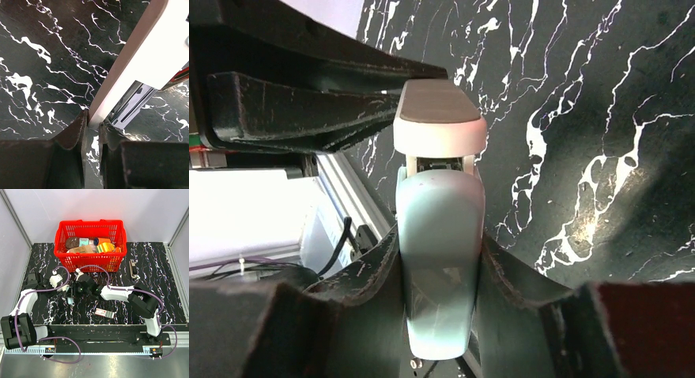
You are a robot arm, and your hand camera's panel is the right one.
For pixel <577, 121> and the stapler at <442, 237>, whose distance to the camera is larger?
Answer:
Farther: pixel <577, 121>
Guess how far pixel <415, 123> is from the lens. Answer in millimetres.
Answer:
Its depth is about 90 millimetres.
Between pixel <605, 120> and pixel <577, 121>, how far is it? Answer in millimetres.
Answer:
roughly 17 millimetres
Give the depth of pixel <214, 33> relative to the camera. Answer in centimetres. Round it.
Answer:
About 10 centimetres from the camera.
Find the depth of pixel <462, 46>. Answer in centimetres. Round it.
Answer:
Maybe 27 centimetres.
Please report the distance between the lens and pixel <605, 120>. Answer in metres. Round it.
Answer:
Somewhere near 0.19 metres.
